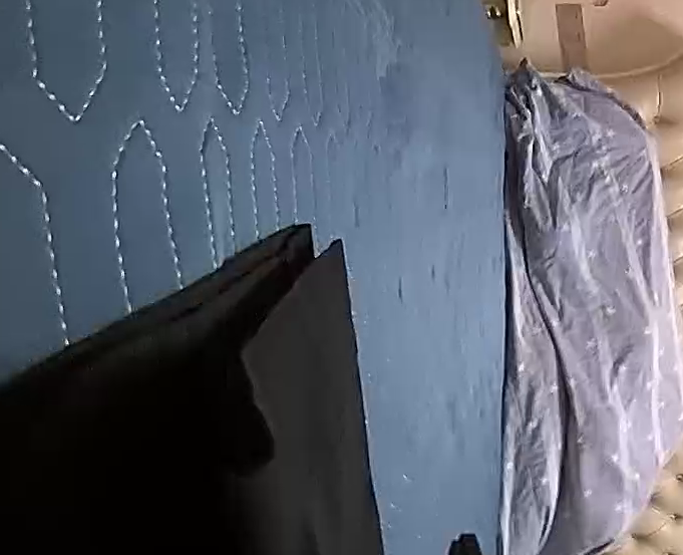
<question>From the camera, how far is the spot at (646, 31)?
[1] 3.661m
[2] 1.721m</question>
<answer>2</answer>
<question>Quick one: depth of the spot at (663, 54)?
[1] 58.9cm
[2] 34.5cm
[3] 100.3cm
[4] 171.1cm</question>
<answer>4</answer>
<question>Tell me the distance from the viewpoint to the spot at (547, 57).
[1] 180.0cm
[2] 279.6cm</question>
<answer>1</answer>
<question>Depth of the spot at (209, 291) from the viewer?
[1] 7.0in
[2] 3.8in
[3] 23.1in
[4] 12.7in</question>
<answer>1</answer>
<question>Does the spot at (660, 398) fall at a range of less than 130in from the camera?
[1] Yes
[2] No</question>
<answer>1</answer>
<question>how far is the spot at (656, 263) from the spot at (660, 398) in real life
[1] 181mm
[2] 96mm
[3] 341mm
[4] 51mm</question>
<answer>3</answer>
